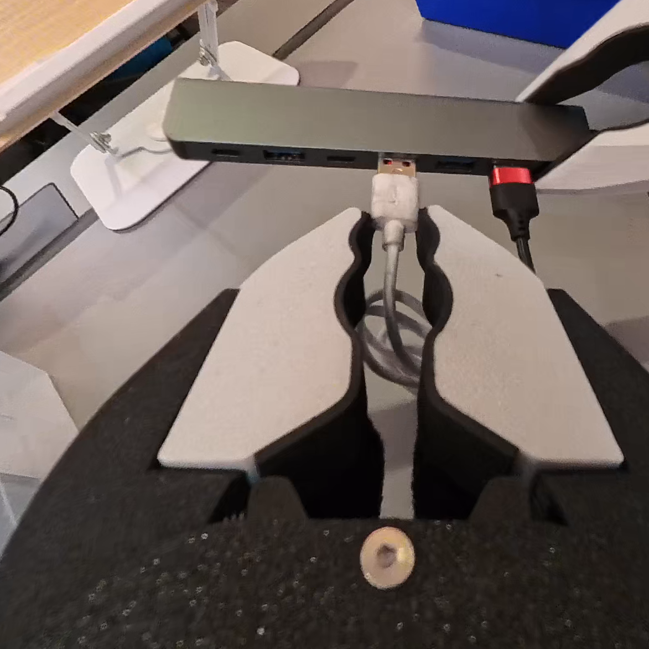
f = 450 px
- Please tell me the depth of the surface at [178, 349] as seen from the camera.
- 8.7 cm
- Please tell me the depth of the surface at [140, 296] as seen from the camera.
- 36.5 cm
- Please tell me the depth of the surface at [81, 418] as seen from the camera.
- 33.7 cm
